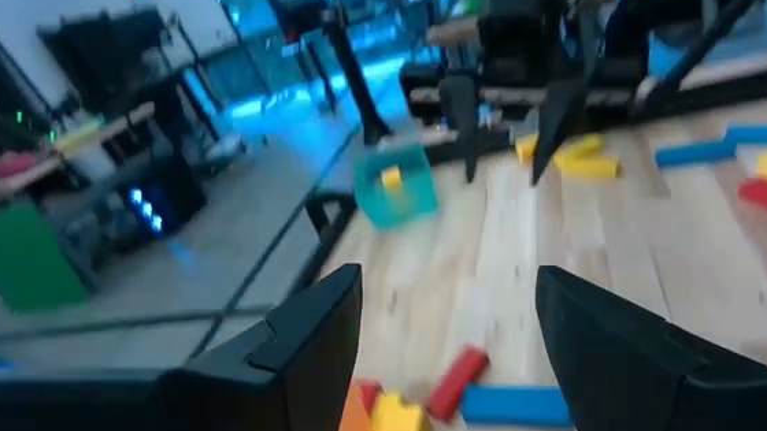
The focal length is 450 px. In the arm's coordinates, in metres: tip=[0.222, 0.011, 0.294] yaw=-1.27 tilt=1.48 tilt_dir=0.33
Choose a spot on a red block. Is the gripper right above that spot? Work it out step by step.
Red block: pixel (470, 364)
Spot straight below the gripper: below the picture
Gap right in the picture: about -0.035 m
Gap up in the picture: about 0.230 m
Picture right, in the arm's axes = (cos(yaw), sin(yaw)) = (cos(-1.27), sin(-1.27)) = (0.296, -0.955)
Picture up, in the arm's axes = (-sin(yaw), cos(yaw)) = (0.955, 0.296)
Move = gap right * picture right + gap up * picture up = -0.035 * (0.296, -0.955) + 0.230 * (0.955, 0.296) = (0.209, 0.102) m
New position = tip + move = (0.222, 0.011) + (0.209, 0.102) = (0.431, 0.113) m
Length of the move = sqrt(0.209^2 + 0.102^2) = 0.233 m
Lined up (within 0.02 m)? 0.233 >= 0.02, so no
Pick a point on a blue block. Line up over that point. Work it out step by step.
Blue block: pixel (519, 405)
Spot straight below the gripper: below the picture
Gap right in the picture: about 0.001 m
Gap up in the picture: about 0.176 m
Picture right, in the arm's axes = (cos(yaw), sin(yaw)) = (cos(-1.27), sin(-1.27)) = (0.296, -0.955)
Picture up, in the arm's axes = (-sin(yaw), cos(yaw)) = (0.955, 0.296)
Move = gap right * picture right + gap up * picture up = 0.001 * (0.296, -0.955) + 0.176 * (0.955, 0.296) = (0.168, 0.051) m
New position = tip + move = (0.222, 0.011) + (0.168, 0.051) = (0.390, 0.062) m
Length of the move = sqrt(0.168^2 + 0.051^2) = 0.176 m
Lined up before the move (within 0.02 m)? 0.176 >= 0.02, so no
